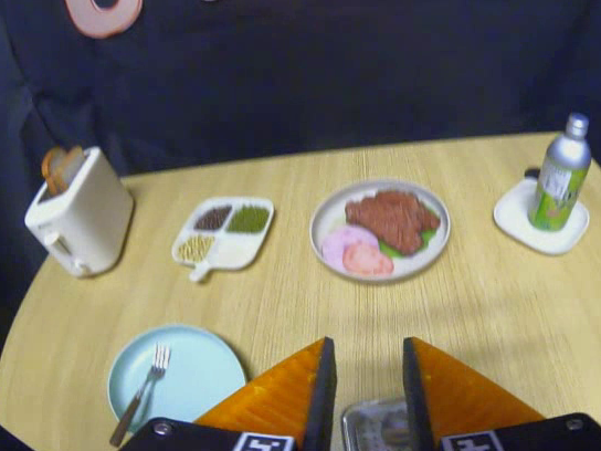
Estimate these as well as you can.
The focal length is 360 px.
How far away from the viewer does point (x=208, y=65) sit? Approximately 65.9 cm.
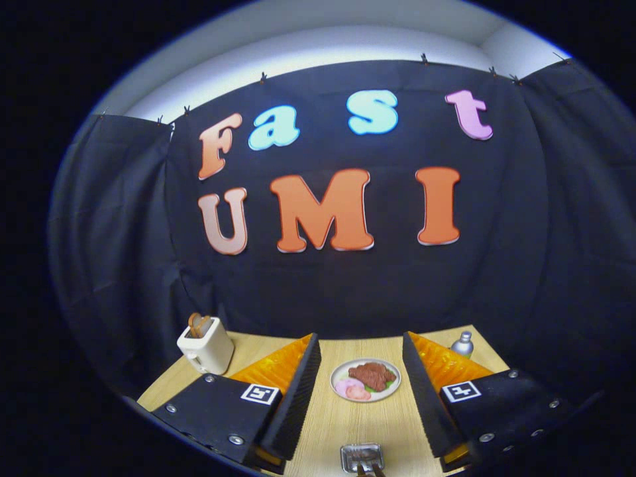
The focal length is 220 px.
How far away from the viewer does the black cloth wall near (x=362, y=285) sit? Approximately 74.1 cm.
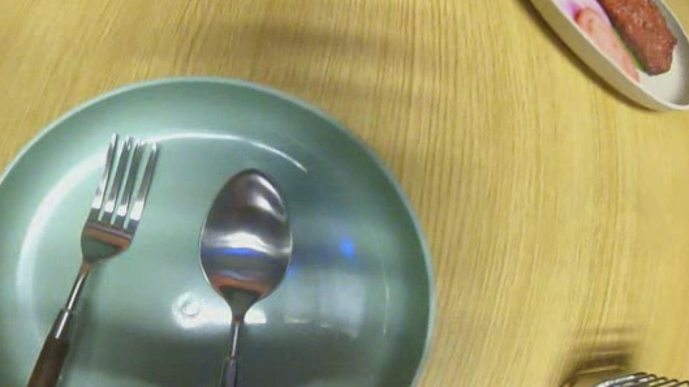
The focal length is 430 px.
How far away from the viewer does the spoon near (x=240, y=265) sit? Approximately 17.3 cm.
